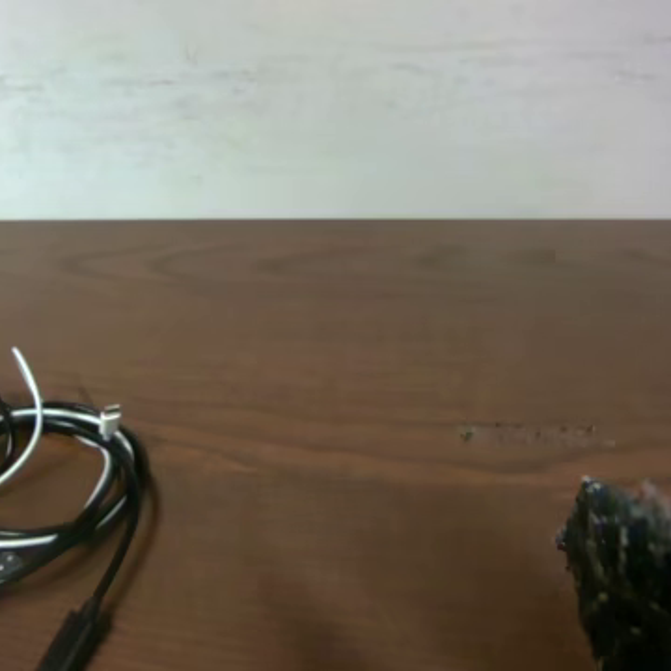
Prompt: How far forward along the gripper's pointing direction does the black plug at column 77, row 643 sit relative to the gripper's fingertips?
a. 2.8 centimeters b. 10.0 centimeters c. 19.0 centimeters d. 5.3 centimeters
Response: b.

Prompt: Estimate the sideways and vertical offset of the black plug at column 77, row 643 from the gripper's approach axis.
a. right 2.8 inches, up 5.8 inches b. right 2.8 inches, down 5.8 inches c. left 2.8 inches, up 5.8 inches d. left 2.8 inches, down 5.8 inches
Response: d.

